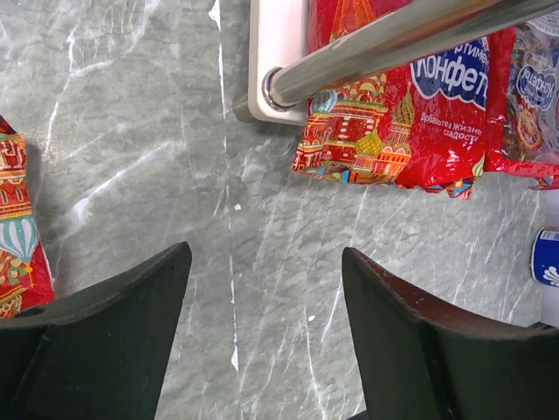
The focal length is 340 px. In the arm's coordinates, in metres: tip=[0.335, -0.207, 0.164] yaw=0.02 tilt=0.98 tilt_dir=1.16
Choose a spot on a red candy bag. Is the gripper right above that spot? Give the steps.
Red candy bag: pixel (26, 284)
Where the gripper would land: (175, 228)
Offset right in the picture ≈ -0.096 m
Offset up in the picture ≈ -0.027 m
Picture right, in the arm's axes = (cos(yaw), sin(yaw)) = (cos(0.02), sin(0.02)) = (1.000, 0.020)
Picture up, in the arm's axes = (-sin(yaw), cos(yaw)) = (-0.020, 1.000)
Move = offset right · picture right + offset up · picture up = -0.096 · (1.000, 0.020) + (-0.027) · (-0.020, 1.000) = (-0.095, -0.029) m
Goal = tip + move = (0.335, -0.207) + (-0.095, -0.029) = (0.240, -0.236) m
Distance to move = √((-0.095)² + (-0.029)²) = 0.099 m
Lined up (within 0.02 m)? 0.099 ≥ 0.02, so no
